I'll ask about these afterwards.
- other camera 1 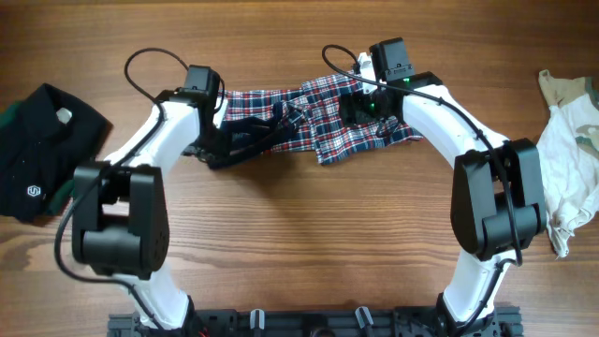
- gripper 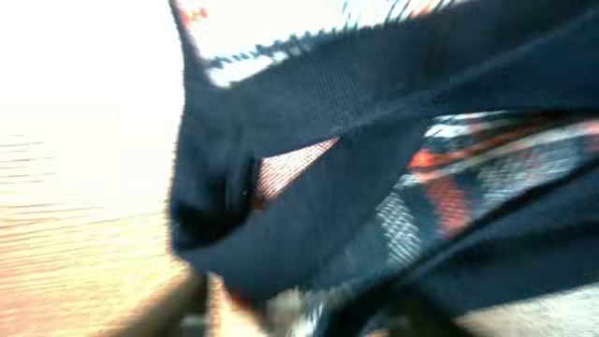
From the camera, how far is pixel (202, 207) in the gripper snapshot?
roughly 8.8cm

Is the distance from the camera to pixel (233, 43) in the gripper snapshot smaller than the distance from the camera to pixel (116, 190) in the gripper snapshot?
yes

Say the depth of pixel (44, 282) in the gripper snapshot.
roughly 12.7cm

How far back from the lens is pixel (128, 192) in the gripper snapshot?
roughly 10.8cm

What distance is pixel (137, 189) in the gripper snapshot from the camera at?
roughly 10.8cm

